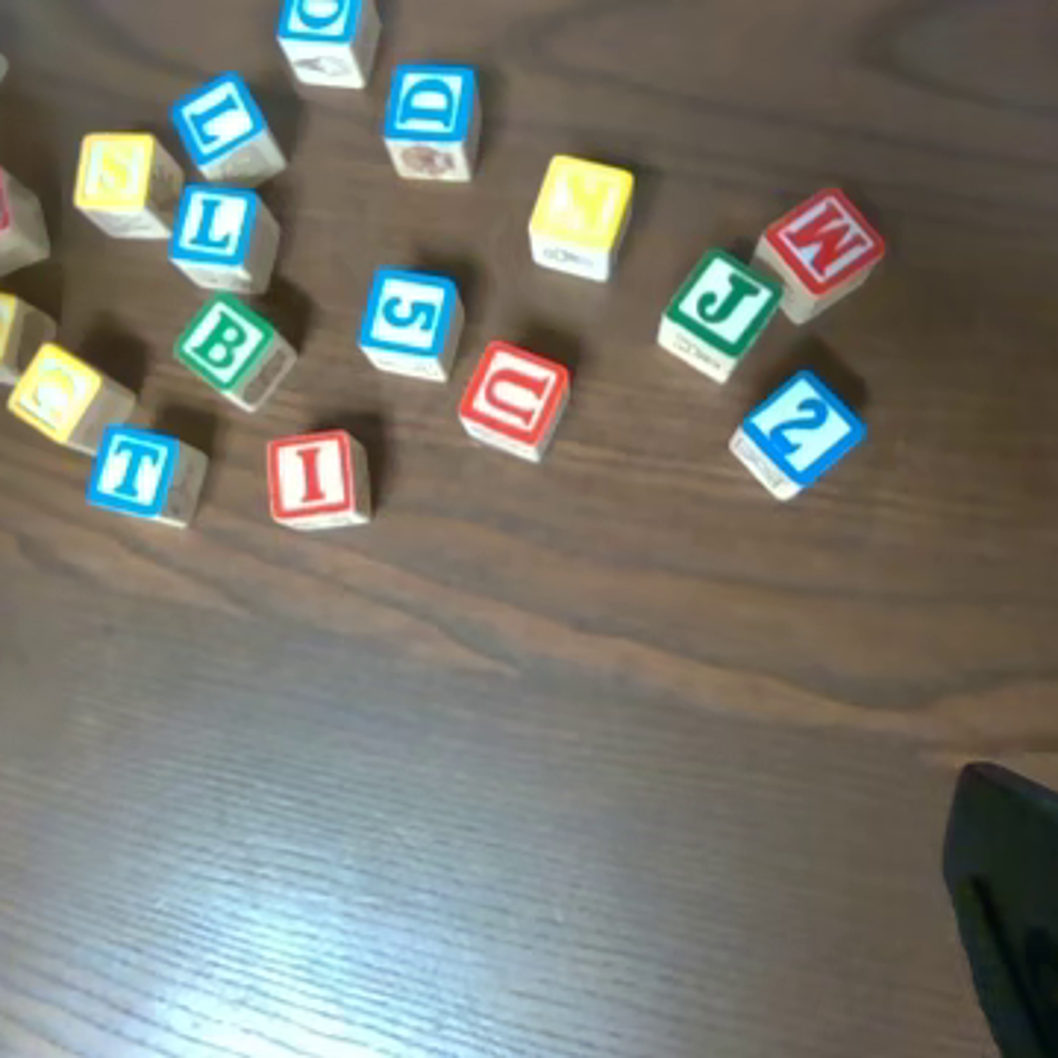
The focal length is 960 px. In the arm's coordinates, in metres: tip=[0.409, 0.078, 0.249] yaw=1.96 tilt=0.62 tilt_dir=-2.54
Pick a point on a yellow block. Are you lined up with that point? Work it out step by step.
Yellow block: pixel (586, 201)
Spot straight below the gripper: (536, 746)
Offset right in the image ≈ 0.022 m
Offset up in the image ≈ 0.188 m
Image right, in the arm's axes = (cos(yaw), sin(yaw)) = (cos(1.96), sin(1.96)) = (-0.379, 0.925)
Image up, in the arm's axes = (-sin(yaw), cos(yaw)) = (-0.925, -0.379)
Move = offset right × image right + offset up × image up = 0.022 × (-0.379, 0.925) + 0.188 × (-0.925, -0.379) = (-0.182, -0.051) m
Goal = tip + move = (0.409, 0.078) + (-0.182, -0.051) = (0.227, 0.027) m
Distance to move = √((-0.182)² + (-0.051)²) = 0.189 m
Lined up (within 0.02 m)? 0.189 ≥ 0.02, so no
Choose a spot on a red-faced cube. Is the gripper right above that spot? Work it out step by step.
Red-faced cube: pixel (315, 474)
Spot straight below the gripper: (536, 746)
Offset right in the image ≈ -0.075 m
Offset up in the image ≈ 0.094 m
Image right, in the arm's axes = (cos(yaw), sin(yaw)) = (cos(1.96), sin(1.96)) = (-0.379, 0.925)
Image up, in the arm's axes = (-sin(yaw), cos(yaw)) = (-0.925, -0.379)
Move = offset right × image right + offset up × image up = -0.075 × (-0.379, 0.925) + 0.094 × (-0.925, -0.379) = (-0.059, -0.105) m
Goal = tip + move = (0.409, 0.078) + (-0.059, -0.105) = (0.350, -0.027) m
Distance to move = √((-0.059)² + (-0.105)²) = 0.120 m
Lined up (within 0.02 m)? 0.120 ≥ 0.02, so no
